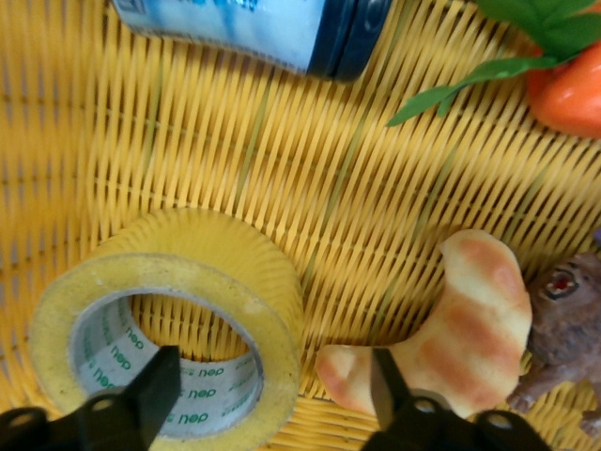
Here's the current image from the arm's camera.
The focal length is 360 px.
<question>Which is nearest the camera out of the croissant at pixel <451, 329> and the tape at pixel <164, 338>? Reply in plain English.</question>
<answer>Between the croissant at pixel <451, 329> and the tape at pixel <164, 338>, the lens is nearest to the croissant.</answer>
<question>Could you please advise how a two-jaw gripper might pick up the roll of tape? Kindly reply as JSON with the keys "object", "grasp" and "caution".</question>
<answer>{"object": "roll of tape", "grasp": "place one jaw inside the central hole and the other outside, then close on the ring's wall", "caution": "grip firmly but gently, as the tape may be sticky at its edges"}</answer>
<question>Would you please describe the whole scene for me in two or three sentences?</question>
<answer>Several objects are resting on a yellow woven surface that looks like a basket, including a roll of tape, a croissant-like item and a brown animal figure that is partly cut off. A blue container with a dark cap and an orange item with green leaves are partly visible along the top. The black jaws of a gripper reach in from the bottom edge.</answer>
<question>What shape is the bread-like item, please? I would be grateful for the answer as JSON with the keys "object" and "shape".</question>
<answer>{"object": "bread-like item", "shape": "curved crescent"}</answer>
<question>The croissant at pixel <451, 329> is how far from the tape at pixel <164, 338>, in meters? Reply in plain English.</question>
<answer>The vector from the tape at pixel <164, 338> to the croissant at pixel <451, 329> has a length of 0.151 m.</answer>
